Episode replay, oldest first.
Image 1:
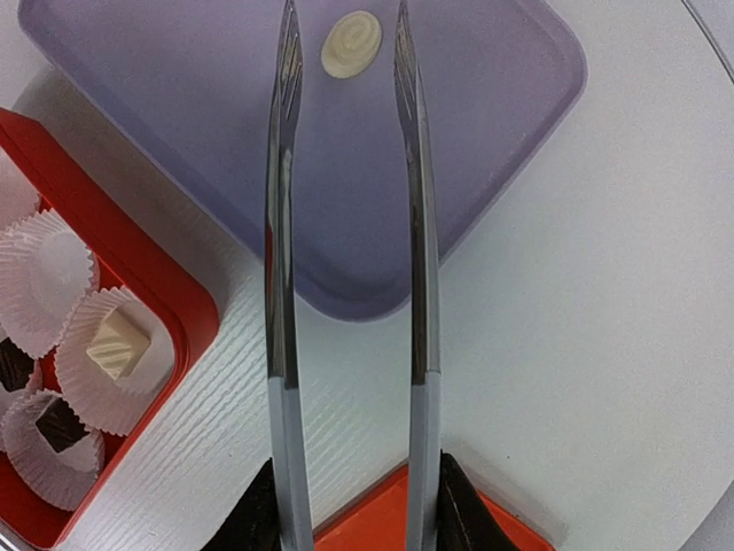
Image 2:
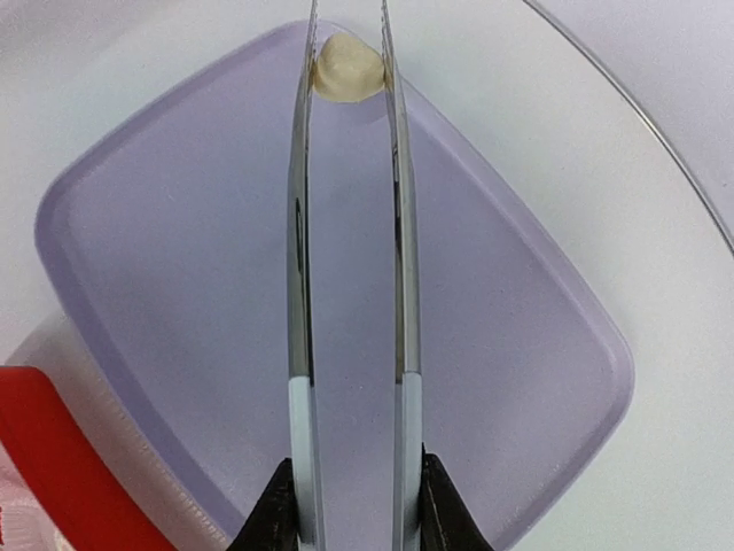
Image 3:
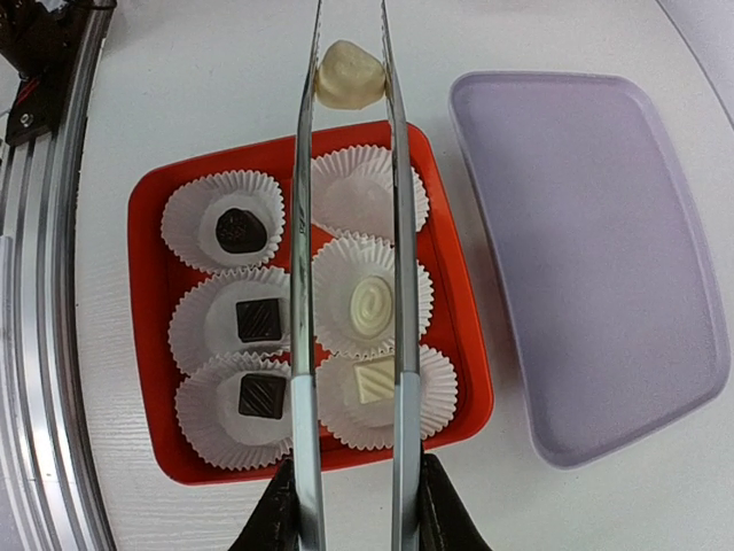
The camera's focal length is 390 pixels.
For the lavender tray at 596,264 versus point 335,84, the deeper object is the lavender tray at 596,264.
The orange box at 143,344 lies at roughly 20 cm from the camera.
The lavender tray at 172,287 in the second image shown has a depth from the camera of 18 cm.
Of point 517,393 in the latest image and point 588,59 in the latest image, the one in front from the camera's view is point 517,393 in the latest image.
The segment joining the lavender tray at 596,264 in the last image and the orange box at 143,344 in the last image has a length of 31 cm.
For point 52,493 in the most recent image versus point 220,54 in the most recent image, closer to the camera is point 52,493 in the most recent image.
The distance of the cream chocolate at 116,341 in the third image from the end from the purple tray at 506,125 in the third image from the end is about 23 cm.
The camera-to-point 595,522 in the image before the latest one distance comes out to 18 cm.
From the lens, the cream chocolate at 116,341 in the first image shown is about 17 cm away.
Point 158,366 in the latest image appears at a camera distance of 21 cm.
